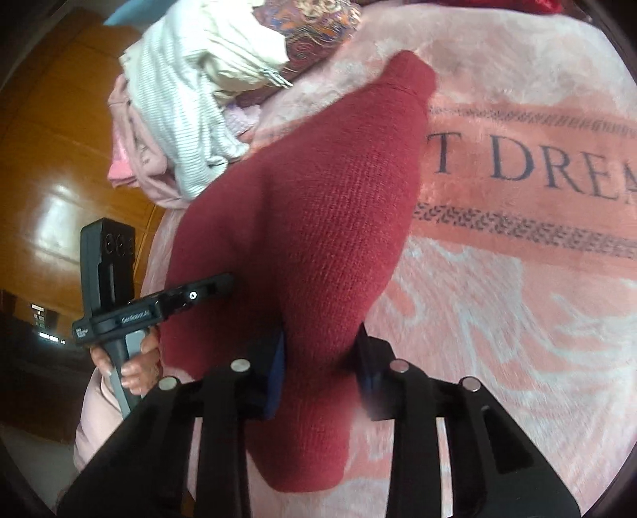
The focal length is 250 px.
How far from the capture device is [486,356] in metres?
0.10

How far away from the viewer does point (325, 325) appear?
10.1 centimetres

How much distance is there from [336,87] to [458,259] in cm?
22.2

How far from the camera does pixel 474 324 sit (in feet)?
0.35

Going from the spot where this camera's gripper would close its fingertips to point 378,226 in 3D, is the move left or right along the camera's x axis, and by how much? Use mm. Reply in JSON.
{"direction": "right", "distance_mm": 25}

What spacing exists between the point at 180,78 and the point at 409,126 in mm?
346

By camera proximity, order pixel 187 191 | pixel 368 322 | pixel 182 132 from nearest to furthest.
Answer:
pixel 368 322, pixel 182 132, pixel 187 191

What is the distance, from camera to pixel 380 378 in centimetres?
7.6

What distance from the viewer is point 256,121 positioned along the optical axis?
1.016ft

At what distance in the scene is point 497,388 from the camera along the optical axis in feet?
0.29

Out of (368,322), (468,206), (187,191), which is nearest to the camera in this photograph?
(468,206)

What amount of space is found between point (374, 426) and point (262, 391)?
9.3 cm

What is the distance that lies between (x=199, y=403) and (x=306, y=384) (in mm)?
48

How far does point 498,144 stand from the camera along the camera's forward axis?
0.11 metres

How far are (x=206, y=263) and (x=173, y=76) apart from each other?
301 millimetres

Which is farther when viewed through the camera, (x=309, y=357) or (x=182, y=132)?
(x=182, y=132)

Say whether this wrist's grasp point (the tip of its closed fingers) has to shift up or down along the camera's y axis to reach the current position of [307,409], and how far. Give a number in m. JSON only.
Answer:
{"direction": "down", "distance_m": 0.030}

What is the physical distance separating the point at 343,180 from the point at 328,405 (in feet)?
0.34

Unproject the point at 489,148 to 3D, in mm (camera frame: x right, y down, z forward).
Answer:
(109, -73, 116)

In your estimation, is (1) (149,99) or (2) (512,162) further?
(1) (149,99)

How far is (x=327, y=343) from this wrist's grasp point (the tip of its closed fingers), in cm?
2.9

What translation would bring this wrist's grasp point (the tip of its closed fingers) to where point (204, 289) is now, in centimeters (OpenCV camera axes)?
(-7.8, -1.8, 2.3)

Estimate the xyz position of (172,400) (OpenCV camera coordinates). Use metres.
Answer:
(-0.047, 0.045, 0.060)

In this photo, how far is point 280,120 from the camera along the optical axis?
0.27 m

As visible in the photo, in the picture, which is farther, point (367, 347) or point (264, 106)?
point (264, 106)

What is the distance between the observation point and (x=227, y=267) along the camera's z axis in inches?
6.46

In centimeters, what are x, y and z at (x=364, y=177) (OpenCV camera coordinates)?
(2.1, -3.9, 10.6)
